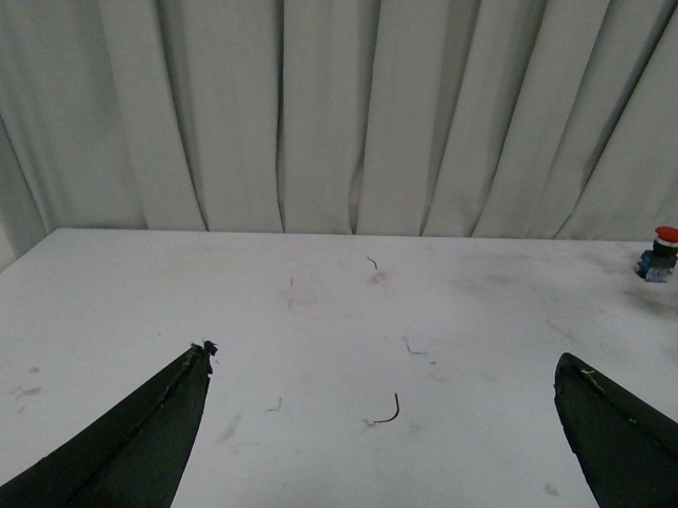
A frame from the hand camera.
the red button distance from viewpoint: 58.5 cm
